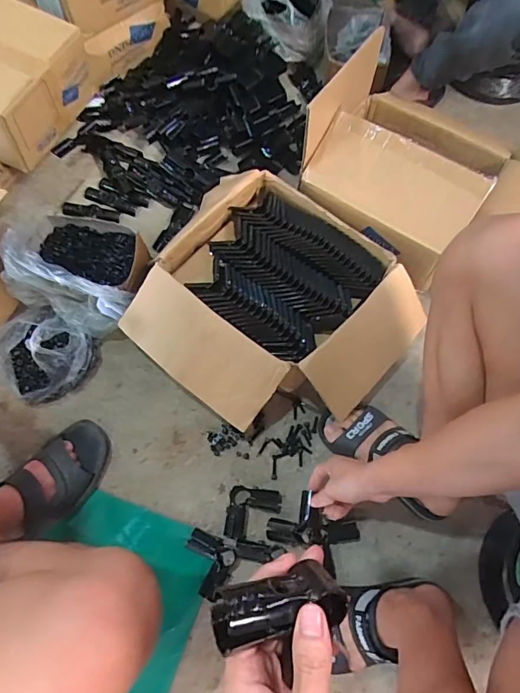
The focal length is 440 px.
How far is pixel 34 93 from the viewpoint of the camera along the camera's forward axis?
816 mm

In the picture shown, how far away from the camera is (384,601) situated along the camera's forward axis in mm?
620

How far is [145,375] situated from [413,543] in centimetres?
54.5

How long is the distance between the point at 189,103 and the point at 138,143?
148 mm

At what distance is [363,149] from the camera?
77.6 centimetres

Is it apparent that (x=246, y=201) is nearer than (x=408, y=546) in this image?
No

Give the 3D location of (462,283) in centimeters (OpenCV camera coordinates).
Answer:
(21.7, -6.8, 46.8)

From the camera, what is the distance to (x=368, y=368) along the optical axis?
77.4cm

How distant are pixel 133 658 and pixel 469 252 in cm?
47.6

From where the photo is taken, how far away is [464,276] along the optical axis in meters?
0.464

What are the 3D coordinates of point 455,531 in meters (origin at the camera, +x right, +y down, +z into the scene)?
(0.322, 0.304, 0.713)

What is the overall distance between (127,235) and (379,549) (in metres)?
0.720

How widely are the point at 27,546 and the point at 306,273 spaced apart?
1.854 ft

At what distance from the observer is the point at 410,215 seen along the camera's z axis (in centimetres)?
76.4

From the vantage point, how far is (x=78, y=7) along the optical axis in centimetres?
92.7

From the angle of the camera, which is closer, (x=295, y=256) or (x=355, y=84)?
(x=295, y=256)

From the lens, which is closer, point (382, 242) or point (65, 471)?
point (65, 471)

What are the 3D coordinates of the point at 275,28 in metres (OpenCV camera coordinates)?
(0.037, -0.762, 1.065)

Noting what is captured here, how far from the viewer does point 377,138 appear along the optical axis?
765 millimetres

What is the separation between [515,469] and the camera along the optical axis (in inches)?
16.46

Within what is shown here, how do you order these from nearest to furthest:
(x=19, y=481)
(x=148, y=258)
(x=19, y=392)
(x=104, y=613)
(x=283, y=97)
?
(x=104, y=613)
(x=19, y=481)
(x=19, y=392)
(x=148, y=258)
(x=283, y=97)

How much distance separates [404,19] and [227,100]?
1.687 ft

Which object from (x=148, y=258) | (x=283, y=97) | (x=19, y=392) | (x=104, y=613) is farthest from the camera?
(x=283, y=97)
